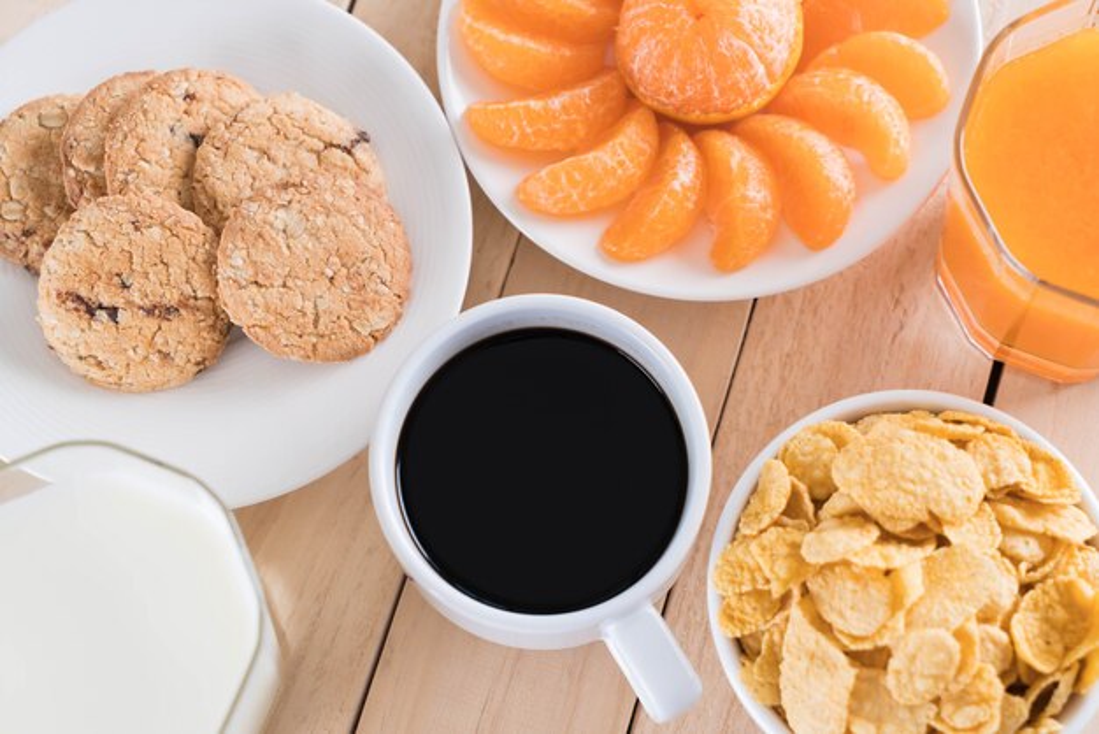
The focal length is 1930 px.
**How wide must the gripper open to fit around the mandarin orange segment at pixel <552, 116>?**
Close to 1.6 cm.

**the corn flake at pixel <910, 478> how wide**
The corn flake at pixel <910, 478>: about 2.5 cm.

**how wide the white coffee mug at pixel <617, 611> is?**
8.1 cm, roughly.

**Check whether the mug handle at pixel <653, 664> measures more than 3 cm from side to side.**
No.

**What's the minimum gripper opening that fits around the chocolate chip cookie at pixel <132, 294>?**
roughly 5.5 cm

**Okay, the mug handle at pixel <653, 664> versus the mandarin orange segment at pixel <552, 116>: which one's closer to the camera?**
The mug handle is closer.

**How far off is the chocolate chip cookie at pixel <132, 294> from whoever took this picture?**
That's 53.3 cm.

